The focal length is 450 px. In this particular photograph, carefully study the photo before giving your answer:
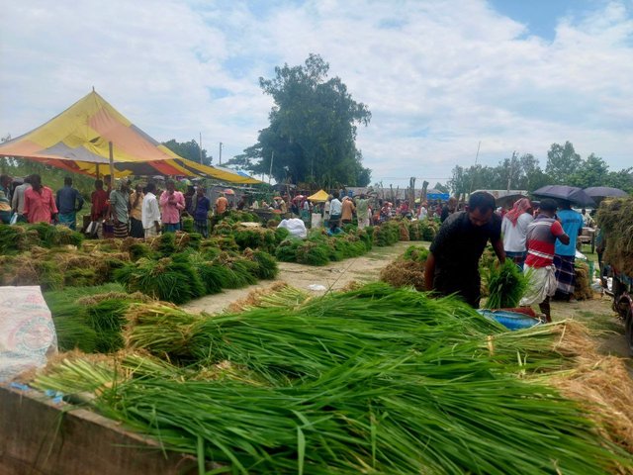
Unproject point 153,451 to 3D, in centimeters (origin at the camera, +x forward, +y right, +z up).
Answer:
(138, -50, -66)

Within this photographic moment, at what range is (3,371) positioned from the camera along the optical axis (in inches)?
82.0

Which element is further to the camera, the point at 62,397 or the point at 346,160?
the point at 346,160

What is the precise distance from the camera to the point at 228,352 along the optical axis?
6.85 ft

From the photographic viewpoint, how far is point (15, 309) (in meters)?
2.38

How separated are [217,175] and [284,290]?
13.3 meters

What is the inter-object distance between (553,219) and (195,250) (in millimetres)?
5633

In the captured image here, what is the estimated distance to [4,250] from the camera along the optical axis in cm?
645

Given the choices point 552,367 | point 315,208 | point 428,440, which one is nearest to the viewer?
point 428,440

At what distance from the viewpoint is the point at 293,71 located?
139 feet

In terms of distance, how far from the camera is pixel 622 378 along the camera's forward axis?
5.93 feet

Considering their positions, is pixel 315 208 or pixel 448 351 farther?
pixel 315 208

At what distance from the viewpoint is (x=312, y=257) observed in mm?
10219

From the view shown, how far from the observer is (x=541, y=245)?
17.8ft

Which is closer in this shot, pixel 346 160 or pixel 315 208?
pixel 315 208

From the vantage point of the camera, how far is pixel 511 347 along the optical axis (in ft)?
7.02

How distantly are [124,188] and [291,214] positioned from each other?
9.98 meters

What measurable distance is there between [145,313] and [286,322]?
80 cm

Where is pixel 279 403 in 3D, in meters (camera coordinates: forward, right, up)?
(1.49, -0.12, -0.55)

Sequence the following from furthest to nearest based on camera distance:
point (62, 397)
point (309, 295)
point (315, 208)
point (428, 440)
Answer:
point (315, 208)
point (309, 295)
point (62, 397)
point (428, 440)

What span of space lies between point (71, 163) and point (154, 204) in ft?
16.9

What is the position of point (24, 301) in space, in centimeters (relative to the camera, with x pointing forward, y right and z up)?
(244, -158, -35)

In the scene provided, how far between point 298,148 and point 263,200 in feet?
62.1
